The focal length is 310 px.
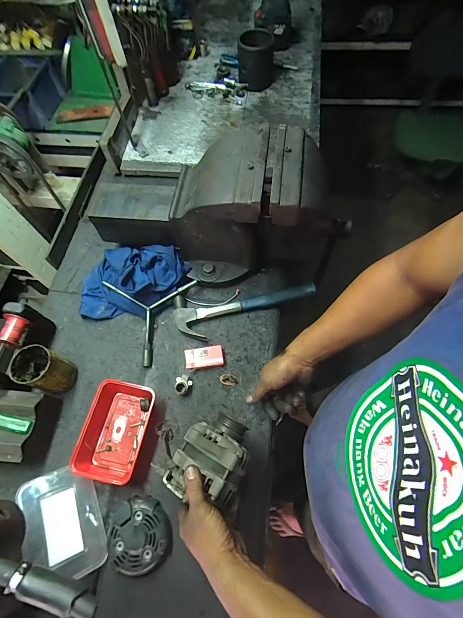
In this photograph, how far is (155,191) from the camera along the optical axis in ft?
2.291

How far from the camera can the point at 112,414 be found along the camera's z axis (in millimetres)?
637

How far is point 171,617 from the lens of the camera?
1.701 ft

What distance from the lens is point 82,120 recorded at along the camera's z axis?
1.134 m

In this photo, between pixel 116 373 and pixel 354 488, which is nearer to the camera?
pixel 354 488

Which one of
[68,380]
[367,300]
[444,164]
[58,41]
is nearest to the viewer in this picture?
[367,300]

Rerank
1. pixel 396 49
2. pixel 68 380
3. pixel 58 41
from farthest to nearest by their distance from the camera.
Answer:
pixel 396 49
pixel 58 41
pixel 68 380

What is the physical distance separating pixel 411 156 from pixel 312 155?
1.657 metres

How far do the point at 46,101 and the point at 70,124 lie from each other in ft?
0.354

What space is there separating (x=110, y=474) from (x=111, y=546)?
0.369 feet

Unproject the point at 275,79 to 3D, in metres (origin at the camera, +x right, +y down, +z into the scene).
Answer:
(0.151, -0.790, 1.059)

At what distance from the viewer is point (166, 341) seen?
28.13 inches

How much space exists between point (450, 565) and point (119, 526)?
1.710 ft

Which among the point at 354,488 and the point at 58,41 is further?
the point at 58,41

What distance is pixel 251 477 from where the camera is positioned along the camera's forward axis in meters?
0.583

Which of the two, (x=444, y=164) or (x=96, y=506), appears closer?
(x=96, y=506)

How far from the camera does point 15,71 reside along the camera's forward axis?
45.95 inches

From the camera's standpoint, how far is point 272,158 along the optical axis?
3.008ft

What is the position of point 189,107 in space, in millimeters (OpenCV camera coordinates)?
(-139, -667, 1019)

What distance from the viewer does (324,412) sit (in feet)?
1.467

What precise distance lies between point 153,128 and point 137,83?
12.0 cm

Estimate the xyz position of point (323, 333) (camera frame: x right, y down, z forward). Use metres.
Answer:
(0.160, 0.042, 0.533)

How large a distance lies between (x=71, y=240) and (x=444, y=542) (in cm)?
92.8
